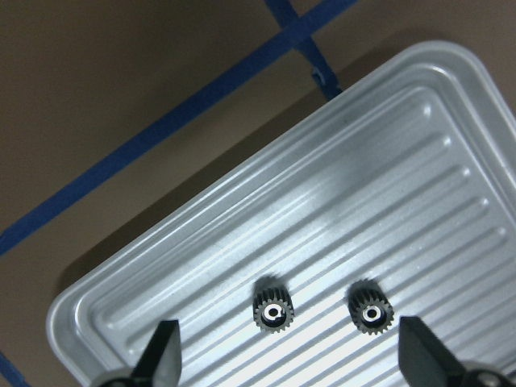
Give me the width of the small black bearing gear at (372,312), please. Answer in a sentence. Answer: The small black bearing gear at (372,312) is approximately 2.1 cm in width.
Tell me the distance between the small black bearing gear at (372,312) and the ribbed metal tray at (389,189). Answer in a sentence. Answer: A string stretched from the small black bearing gear at (372,312) to the ribbed metal tray at (389,189) would measure 6.6 cm.
What's the camera's distance to the ribbed metal tray at (389,189)? Answer in a sentence. Answer: The distance between the lens and the ribbed metal tray at (389,189) is 19.3 cm.
